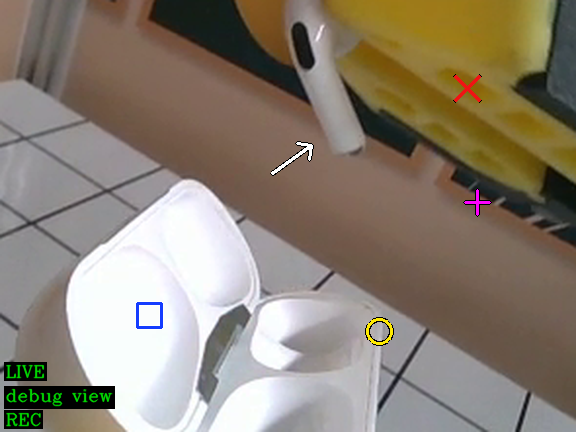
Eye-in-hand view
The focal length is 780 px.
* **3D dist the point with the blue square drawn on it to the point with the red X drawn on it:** 6.6 cm
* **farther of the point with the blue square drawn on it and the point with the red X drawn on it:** The point with the red X drawn on it
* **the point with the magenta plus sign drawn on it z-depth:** 71.9 cm
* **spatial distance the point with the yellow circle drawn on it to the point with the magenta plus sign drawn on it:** 63.4 cm
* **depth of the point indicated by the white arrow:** 76.8 cm
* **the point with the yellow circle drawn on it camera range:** 10.6 cm
